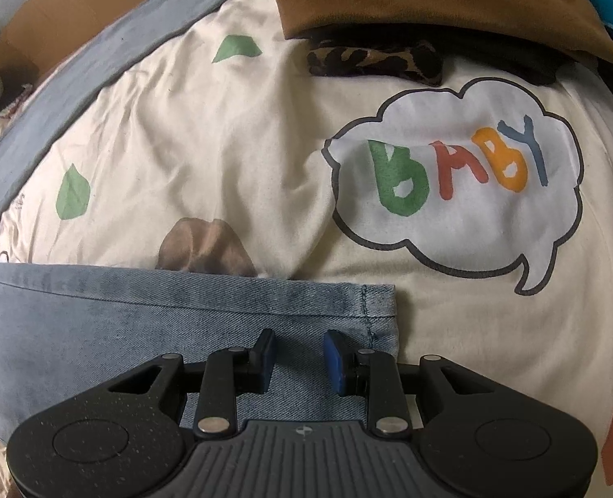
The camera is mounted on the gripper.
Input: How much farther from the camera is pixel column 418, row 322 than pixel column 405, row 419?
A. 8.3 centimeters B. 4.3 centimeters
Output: A
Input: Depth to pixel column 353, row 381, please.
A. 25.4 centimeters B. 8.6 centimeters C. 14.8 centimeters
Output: B
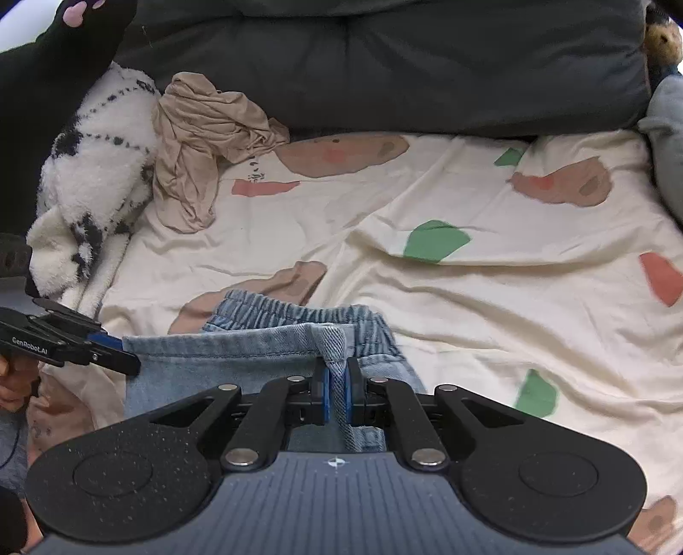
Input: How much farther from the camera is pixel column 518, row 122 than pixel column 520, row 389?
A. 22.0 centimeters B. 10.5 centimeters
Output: B
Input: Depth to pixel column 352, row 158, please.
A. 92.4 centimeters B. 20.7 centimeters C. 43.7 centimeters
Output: C
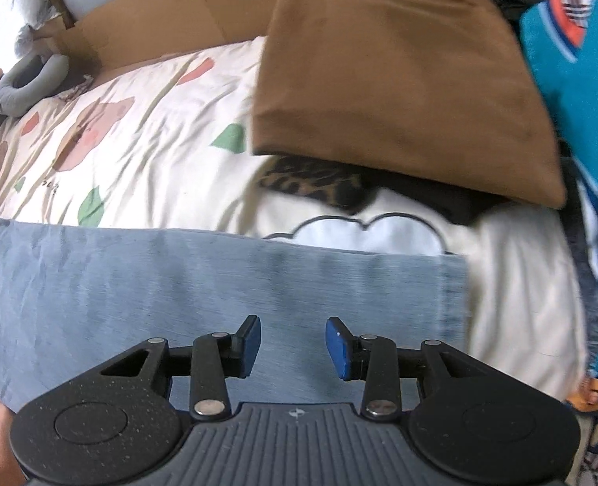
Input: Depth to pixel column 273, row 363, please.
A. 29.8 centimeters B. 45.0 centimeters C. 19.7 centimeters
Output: C
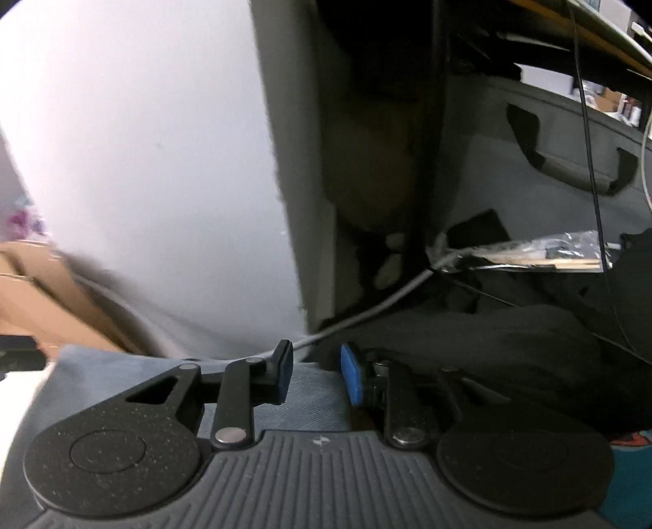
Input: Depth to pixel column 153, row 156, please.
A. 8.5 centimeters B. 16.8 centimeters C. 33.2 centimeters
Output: B
